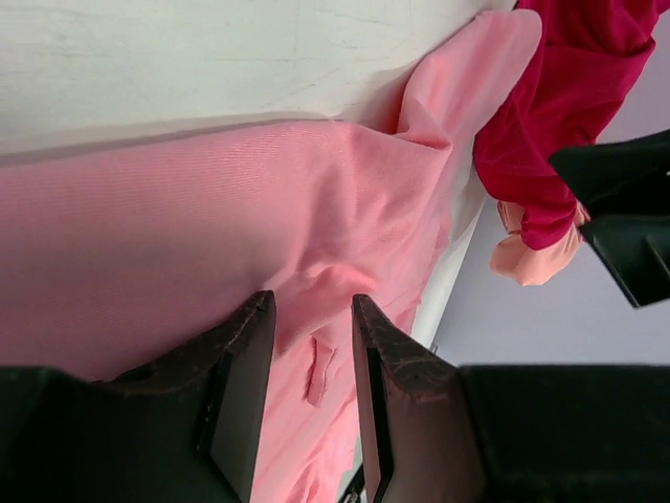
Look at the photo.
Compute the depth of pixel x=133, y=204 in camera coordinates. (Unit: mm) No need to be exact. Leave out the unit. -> 88
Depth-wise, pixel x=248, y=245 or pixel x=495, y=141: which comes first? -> pixel x=248, y=245
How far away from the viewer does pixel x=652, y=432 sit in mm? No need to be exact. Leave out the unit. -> 32
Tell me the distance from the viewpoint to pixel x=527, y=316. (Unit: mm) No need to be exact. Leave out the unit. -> 766
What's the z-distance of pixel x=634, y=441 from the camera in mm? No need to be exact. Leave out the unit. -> 31
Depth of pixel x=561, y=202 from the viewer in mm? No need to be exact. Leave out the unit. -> 432
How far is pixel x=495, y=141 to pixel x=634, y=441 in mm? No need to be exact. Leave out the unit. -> 401
